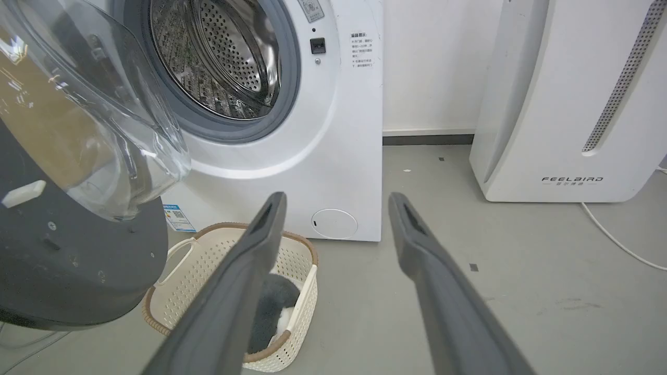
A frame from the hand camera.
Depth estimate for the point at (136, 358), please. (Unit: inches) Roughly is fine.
About 20 inches from the camera.

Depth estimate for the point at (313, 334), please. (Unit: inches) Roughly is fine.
About 20 inches from the camera.

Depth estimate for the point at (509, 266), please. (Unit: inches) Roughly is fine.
About 23 inches from the camera.

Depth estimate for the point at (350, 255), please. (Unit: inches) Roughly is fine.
About 26 inches from the camera.

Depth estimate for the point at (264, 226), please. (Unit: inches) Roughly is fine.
About 4 inches from the camera.

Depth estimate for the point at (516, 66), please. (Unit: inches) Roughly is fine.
About 21 inches from the camera.

